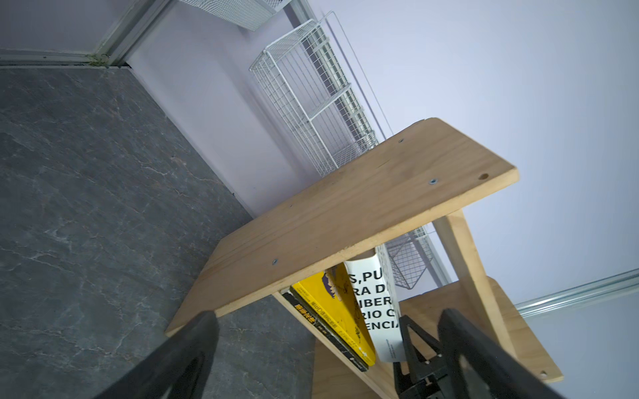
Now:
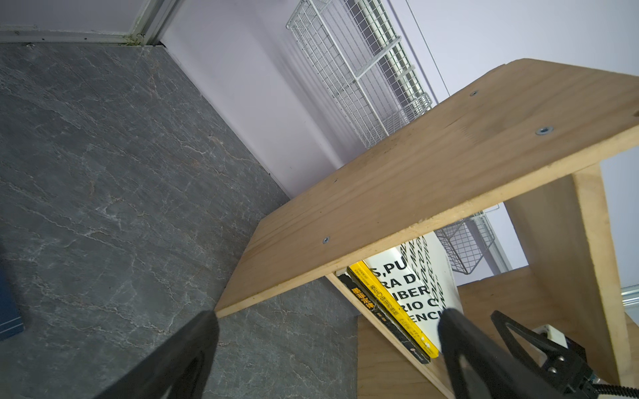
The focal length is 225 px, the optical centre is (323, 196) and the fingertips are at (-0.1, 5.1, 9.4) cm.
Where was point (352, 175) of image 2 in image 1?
[304, 201]
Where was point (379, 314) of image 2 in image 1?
[320, 327]
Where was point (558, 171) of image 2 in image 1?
[436, 214]
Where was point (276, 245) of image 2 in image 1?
[232, 264]
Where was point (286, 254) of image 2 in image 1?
[240, 274]
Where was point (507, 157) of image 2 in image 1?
[408, 199]
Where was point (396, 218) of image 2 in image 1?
[330, 244]
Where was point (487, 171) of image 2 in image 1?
[395, 209]
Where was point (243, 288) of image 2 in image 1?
[198, 307]
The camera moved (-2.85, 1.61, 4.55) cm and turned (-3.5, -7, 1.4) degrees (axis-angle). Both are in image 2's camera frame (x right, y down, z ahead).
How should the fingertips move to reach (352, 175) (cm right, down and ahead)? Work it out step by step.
Same point in image 1: (304, 201)
Lens distortion: small
Without the rotation = (304, 201) rotated by (3.5, 7, -1.4) degrees = (332, 187)
Disparity in x = 332 - 352 = -20 px
Pixels from centre = 332 - 323 = 9 px
Depth = (focal length * move right - pixels from centre * move ahead) / disparity = (225 * (-2.85) - 9 * 4.55) / (-20) = (-641.25 - 40.95) / (-20) = -682.2 / (-20) = 34.1 cm
Right of the camera ≈ 4.4 cm
Down from the camera ≈ -3.0 cm
From the fingertips = (right, down, depth) - fingertips = (4.4, -3.0, 34.1) - (-0.1, 5.1, 9.4) = (4.5, -8.1, 24.7) cm
Would the fingertips close on that exact spot? no
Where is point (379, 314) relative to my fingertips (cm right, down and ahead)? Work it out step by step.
Same point in image 1: (320, 327)
Lens distortion: small
Without the rotation = (320, 327) rotated by (3.5, 7, -1.4) degrees = (350, 310)
Disparity in x = 350 - 379 = -29 px
Pixels from centre = 350 - 323 = 27 px
Depth = (focal length * move right - pixels from centre * move ahead) / disparity = (225 * (-2.85) - 27 * 4.55) / (-29) = (-641.25 - 122.85) / (-29) = -764.1 / (-29) = 26.3 cm
Right of the camera ≈ 6.5 cm
Down from the camera ≈ 12.9 cm
From the fingertips = (right, down, depth) - fingertips = (6.5, 12.9, 26.3) - (-0.1, 5.1, 9.4) = (6.6, 7.8, 16.9) cm
Would the fingertips close on that exact spot? no
